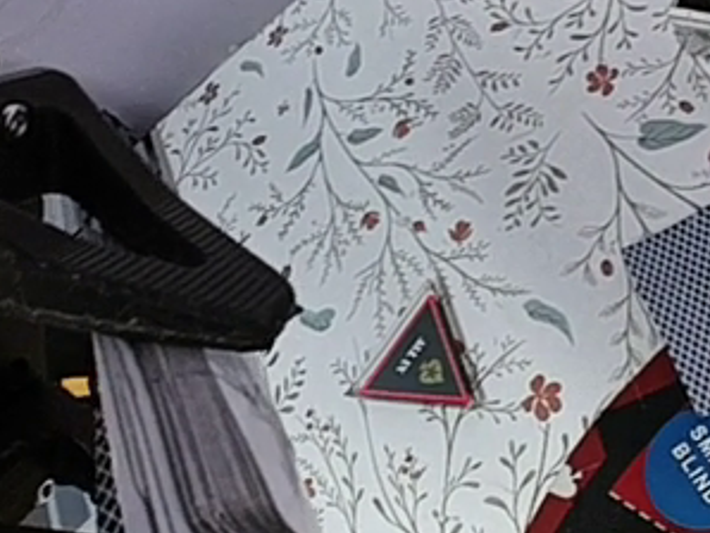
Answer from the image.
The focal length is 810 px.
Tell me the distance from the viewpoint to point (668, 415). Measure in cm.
Roughly 30.1 cm.
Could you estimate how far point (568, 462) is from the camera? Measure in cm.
31.9 cm, roughly.
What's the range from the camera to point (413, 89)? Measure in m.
About 0.455 m from the camera.
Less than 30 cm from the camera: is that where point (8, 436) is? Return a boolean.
true
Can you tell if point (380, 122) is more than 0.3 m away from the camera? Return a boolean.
true
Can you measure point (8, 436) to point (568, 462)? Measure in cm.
Around 22.6 cm.
